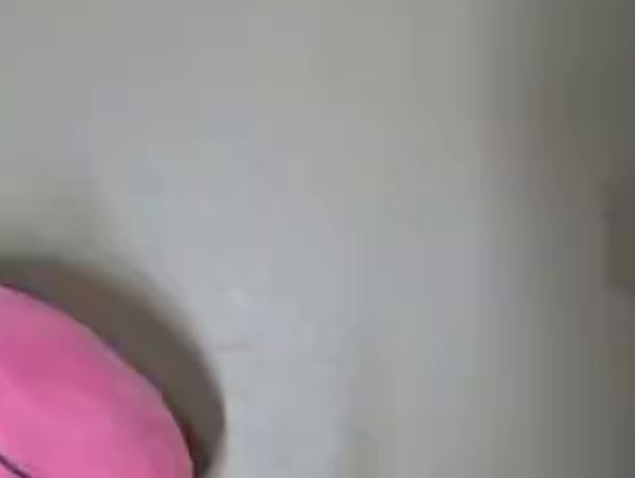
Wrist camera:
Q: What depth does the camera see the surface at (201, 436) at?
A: 54.9 cm
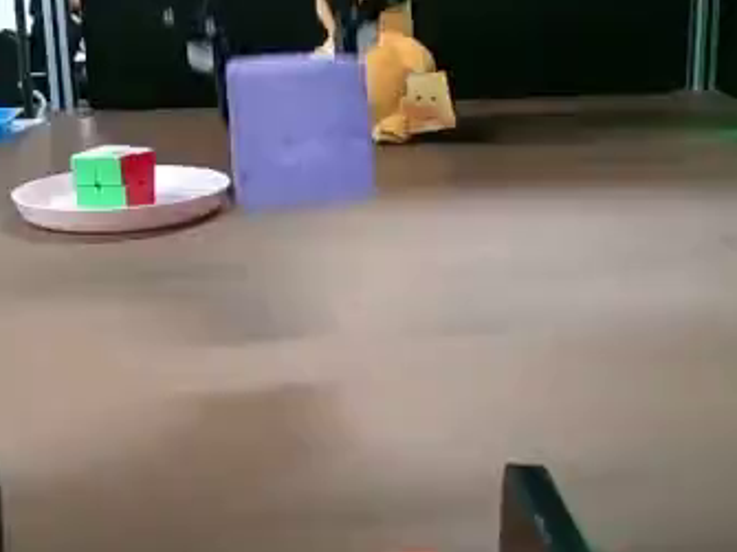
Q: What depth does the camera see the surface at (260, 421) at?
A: 35.1 cm
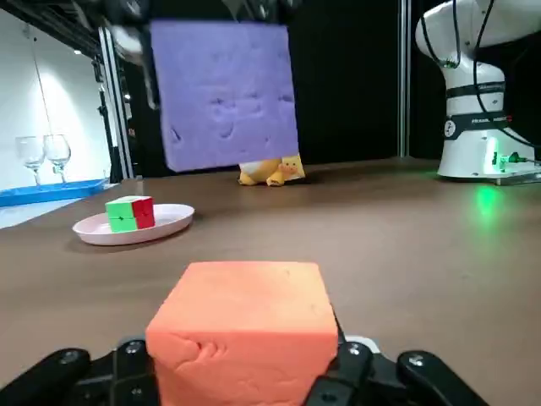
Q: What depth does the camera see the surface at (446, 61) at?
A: 72.3 cm
